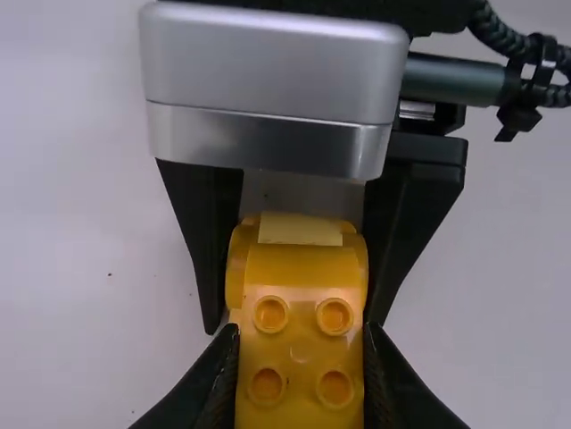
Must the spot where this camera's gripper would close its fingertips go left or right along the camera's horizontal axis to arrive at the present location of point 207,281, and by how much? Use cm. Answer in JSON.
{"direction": "left", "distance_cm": 3.4}

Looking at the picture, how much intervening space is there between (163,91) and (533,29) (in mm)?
296

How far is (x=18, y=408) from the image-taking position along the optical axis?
14.1 cm

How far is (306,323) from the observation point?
0.089 metres

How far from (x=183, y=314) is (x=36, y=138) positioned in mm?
137

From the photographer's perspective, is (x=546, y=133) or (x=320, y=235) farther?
(x=546, y=133)

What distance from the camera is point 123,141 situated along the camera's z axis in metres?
0.198

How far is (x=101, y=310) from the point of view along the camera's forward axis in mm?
159

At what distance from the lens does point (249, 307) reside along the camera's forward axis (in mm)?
91

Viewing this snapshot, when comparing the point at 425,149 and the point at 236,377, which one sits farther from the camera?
the point at 425,149

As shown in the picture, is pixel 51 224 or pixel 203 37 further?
pixel 51 224

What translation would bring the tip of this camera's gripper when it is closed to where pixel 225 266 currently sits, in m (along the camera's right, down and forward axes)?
(-0.028, -0.015, 0.044)

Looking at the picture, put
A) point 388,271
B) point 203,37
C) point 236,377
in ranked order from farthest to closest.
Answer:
point 388,271 > point 236,377 > point 203,37

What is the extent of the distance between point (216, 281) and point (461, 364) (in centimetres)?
11.6

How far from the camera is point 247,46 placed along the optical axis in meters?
0.065

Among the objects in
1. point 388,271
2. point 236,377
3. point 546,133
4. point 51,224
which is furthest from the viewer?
point 546,133

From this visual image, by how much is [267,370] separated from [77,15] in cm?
27.7

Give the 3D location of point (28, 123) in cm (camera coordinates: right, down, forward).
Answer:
(-15.4, -5.5, 20.1)

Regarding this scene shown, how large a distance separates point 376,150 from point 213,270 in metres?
0.082

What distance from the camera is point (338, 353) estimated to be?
8.7 cm

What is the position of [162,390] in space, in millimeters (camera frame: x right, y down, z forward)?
(-55, 73, 146)

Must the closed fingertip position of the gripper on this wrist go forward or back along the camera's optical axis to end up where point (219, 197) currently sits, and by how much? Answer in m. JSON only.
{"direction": "forward", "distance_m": 0.034}

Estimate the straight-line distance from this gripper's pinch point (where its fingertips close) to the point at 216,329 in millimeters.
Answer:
65

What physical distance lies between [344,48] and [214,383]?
0.226 feet

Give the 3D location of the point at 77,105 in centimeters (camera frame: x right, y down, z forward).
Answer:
(-13.0, -6.8, 20.8)

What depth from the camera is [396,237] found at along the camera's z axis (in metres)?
0.123

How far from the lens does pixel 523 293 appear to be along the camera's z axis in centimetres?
17.1
